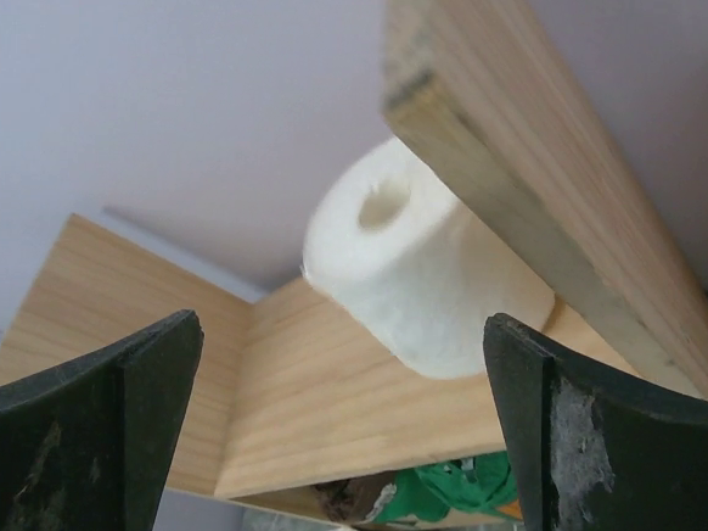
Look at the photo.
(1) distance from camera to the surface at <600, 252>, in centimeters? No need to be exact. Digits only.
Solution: 15
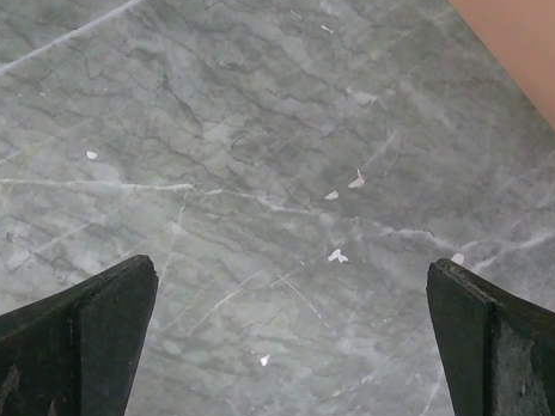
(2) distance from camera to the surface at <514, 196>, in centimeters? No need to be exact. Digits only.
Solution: 27
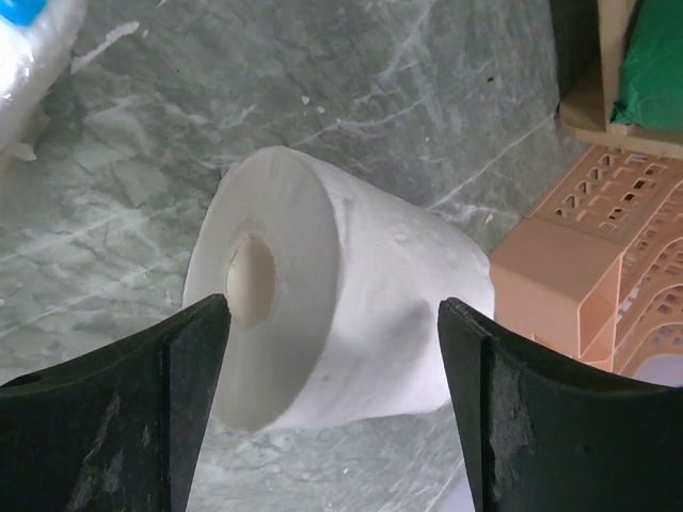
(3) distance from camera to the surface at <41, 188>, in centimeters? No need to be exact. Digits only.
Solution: 16
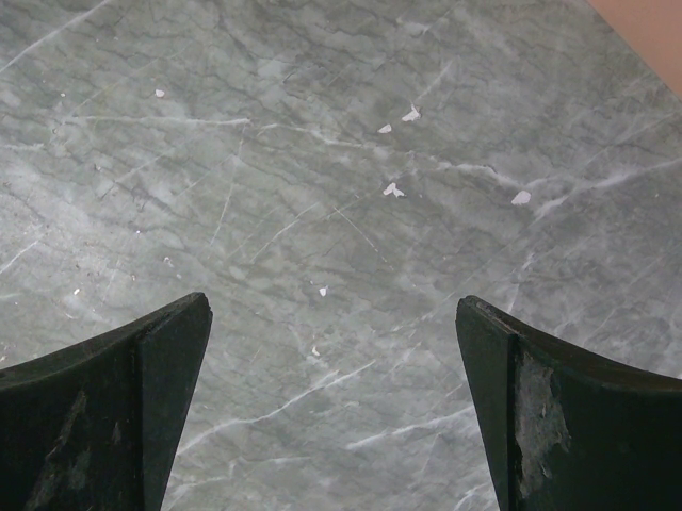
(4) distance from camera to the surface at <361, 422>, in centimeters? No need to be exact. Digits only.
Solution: 25
